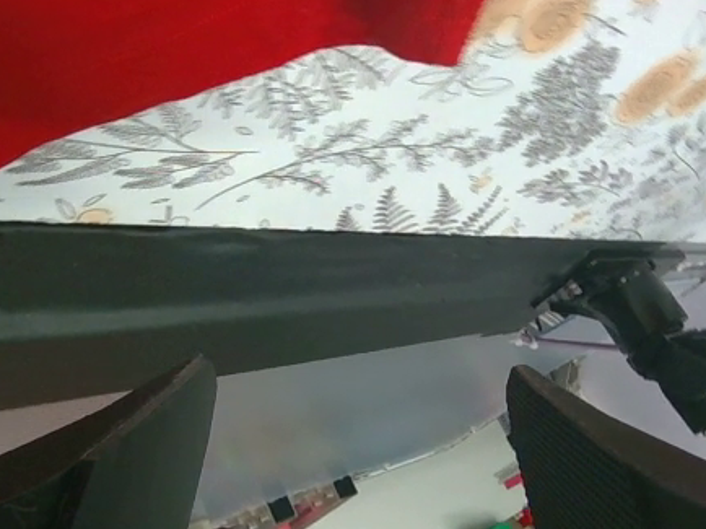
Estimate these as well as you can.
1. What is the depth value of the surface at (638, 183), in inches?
15.6 in
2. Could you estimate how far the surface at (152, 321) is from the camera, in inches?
10.7 in
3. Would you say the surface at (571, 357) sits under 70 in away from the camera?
Yes
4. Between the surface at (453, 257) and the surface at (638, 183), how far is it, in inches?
5.3 in
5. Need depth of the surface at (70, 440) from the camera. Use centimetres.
9.2 cm
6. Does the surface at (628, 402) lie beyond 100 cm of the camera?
No
